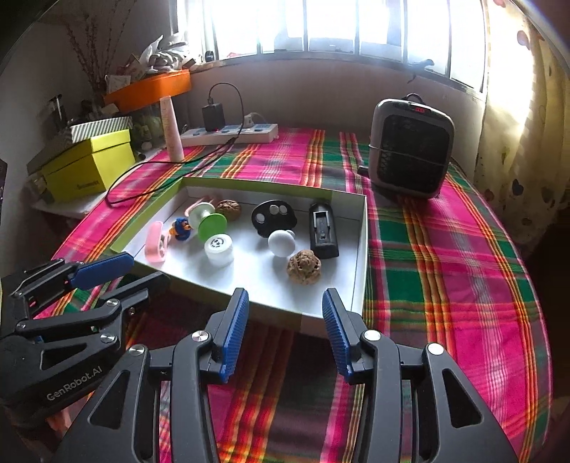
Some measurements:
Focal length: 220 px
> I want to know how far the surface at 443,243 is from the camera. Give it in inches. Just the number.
8.3
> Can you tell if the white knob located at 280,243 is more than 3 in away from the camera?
Yes
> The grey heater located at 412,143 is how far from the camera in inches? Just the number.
8.8
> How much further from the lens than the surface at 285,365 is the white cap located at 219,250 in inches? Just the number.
2.1
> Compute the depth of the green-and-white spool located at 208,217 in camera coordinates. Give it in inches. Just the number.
8.0
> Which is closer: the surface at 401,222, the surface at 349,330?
surface at 349,330
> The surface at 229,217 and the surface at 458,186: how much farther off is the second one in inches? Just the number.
3.1
